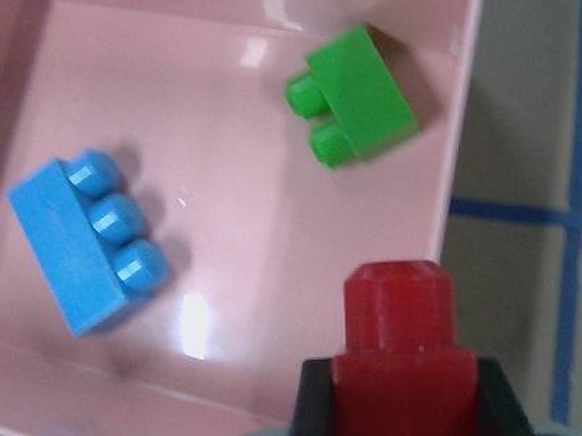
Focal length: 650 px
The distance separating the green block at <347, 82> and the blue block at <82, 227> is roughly 16.9 cm.
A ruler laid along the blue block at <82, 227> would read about 9.9 cm.
